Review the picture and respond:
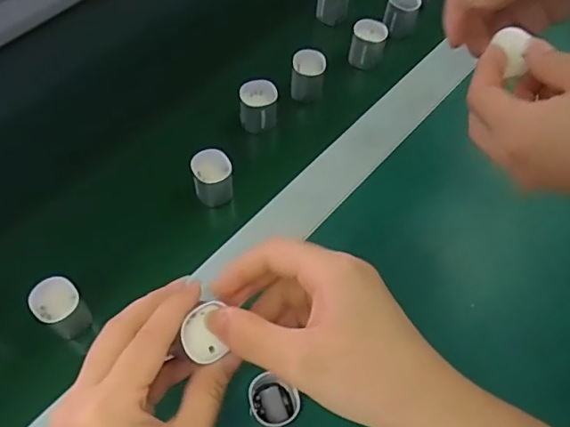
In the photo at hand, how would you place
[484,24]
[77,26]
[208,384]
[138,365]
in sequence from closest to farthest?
[138,365] → [208,384] → [484,24] → [77,26]

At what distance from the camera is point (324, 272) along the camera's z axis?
238 mm

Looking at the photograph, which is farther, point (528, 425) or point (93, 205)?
point (93, 205)

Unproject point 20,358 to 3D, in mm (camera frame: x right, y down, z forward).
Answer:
(-194, 107, 392)

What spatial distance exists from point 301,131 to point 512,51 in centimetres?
22.3

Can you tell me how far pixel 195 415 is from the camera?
0.24 metres

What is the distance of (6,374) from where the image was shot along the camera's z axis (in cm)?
38.6

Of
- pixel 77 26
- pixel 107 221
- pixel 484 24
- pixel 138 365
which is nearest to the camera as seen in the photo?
pixel 138 365

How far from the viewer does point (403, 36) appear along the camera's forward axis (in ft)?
1.78

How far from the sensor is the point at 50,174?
1.642 ft

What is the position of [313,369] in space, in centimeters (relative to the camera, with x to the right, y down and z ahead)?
(1.2, 6.6, 22.3)

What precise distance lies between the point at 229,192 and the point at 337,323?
0.21 m

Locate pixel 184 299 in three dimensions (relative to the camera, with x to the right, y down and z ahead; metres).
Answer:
(-0.048, 0.041, 0.255)

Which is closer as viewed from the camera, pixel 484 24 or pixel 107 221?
pixel 484 24

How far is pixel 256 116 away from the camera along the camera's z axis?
17.29 inches

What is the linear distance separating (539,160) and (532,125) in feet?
0.06

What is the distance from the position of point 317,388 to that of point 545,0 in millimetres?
291

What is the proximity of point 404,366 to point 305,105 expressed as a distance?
30.9 cm

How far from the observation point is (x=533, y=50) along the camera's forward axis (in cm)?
29.4

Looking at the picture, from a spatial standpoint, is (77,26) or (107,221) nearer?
(107,221)

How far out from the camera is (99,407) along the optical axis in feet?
0.69

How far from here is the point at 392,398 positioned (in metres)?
0.22

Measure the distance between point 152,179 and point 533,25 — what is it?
1.098ft
